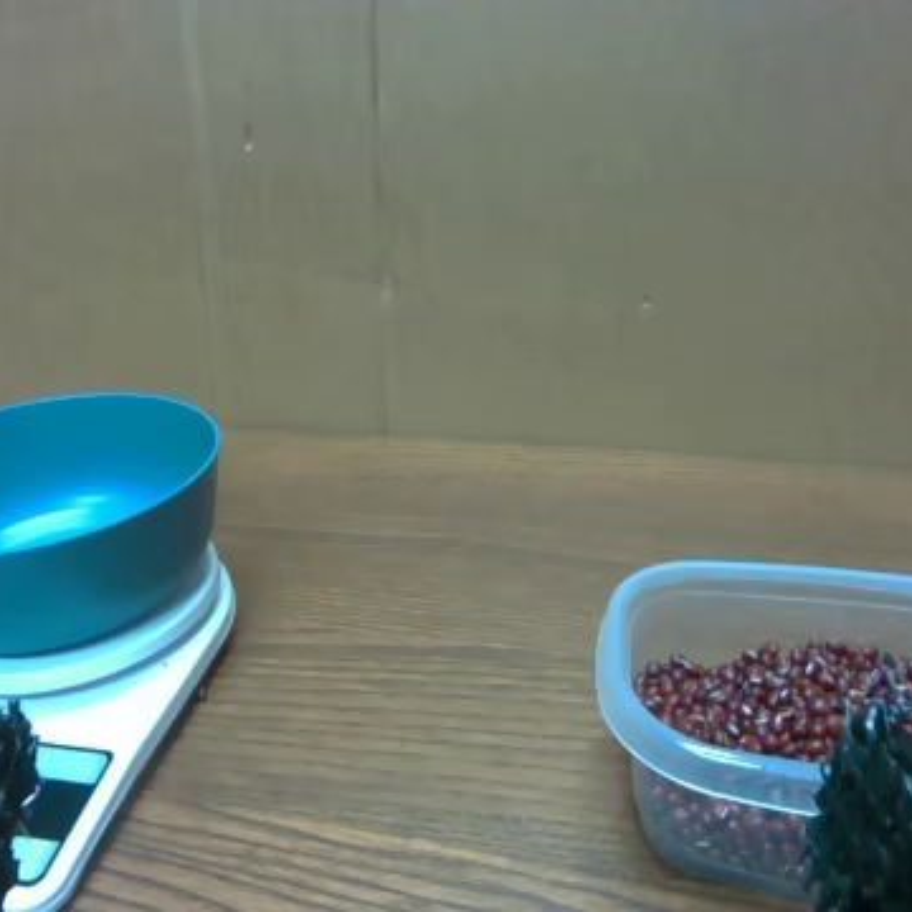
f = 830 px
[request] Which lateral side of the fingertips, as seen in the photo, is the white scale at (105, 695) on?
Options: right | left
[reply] left
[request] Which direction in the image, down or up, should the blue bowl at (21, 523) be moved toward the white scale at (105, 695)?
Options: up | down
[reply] down
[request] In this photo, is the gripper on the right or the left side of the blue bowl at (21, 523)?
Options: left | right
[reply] right
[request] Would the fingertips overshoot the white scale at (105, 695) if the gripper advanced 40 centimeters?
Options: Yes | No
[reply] Yes
